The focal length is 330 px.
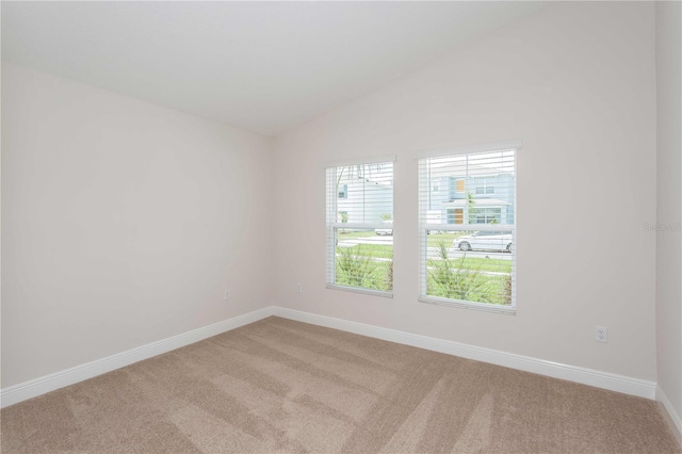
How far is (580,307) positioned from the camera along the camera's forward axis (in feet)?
8.54

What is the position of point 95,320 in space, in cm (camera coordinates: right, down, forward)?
(-207, 78, 275)

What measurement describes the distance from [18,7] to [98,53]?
0.47 m

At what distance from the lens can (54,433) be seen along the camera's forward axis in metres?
2.01

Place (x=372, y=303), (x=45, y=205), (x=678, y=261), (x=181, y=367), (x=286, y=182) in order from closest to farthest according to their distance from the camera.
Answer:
(x=678, y=261) → (x=45, y=205) → (x=181, y=367) → (x=372, y=303) → (x=286, y=182)

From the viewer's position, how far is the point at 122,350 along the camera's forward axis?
2.91m

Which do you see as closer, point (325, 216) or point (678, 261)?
point (678, 261)

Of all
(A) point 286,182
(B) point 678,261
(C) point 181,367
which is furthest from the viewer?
(A) point 286,182

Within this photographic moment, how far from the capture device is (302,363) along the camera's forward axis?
2.96m

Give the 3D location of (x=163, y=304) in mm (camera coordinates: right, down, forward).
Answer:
(-1763, 768, 3242)

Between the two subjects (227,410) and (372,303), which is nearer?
(227,410)

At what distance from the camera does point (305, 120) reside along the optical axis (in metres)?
4.08

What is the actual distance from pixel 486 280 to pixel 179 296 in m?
3.06

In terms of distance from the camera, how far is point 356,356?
3107mm

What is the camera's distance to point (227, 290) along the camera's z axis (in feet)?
12.7

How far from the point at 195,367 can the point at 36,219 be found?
1692 millimetres

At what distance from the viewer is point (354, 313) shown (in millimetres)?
3770

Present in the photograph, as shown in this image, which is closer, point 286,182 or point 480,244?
point 480,244

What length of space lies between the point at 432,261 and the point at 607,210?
4.84ft

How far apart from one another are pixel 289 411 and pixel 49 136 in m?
2.70

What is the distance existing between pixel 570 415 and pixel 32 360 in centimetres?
381

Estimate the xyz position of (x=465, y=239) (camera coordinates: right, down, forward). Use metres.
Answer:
(1.20, 0.12, 3.15)

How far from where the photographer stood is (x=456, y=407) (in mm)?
2266
